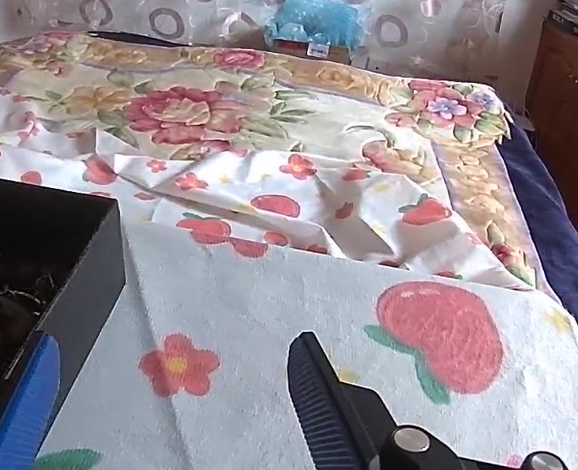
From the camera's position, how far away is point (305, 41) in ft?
5.862

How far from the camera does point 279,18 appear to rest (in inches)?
72.98

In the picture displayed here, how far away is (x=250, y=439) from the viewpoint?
0.627 ft

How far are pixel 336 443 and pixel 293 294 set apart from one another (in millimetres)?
179

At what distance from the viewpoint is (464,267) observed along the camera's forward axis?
0.570 m

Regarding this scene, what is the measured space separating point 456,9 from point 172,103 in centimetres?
134.5

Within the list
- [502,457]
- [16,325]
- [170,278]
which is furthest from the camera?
[170,278]

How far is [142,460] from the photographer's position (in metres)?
0.174

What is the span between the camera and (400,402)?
0.217 metres

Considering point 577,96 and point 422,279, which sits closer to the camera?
point 422,279

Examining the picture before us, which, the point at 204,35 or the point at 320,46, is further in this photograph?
the point at 204,35

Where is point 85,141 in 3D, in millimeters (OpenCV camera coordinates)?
(-381, -179, 853)

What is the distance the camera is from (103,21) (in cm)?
188.7

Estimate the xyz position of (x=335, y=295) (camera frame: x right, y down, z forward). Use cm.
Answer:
(2.6, 3.2, 26.5)

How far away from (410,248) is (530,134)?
4.941 ft

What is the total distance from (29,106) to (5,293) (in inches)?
35.16

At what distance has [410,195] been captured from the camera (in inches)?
29.68

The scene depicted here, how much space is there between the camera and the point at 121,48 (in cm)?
124.2

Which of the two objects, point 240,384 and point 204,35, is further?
point 204,35

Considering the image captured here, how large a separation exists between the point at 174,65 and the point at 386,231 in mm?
814

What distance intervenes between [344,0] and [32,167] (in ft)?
5.195

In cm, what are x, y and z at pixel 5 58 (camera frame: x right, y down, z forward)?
(-72.5, -47.3, 105.8)

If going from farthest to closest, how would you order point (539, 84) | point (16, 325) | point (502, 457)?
point (539, 84) > point (502, 457) > point (16, 325)
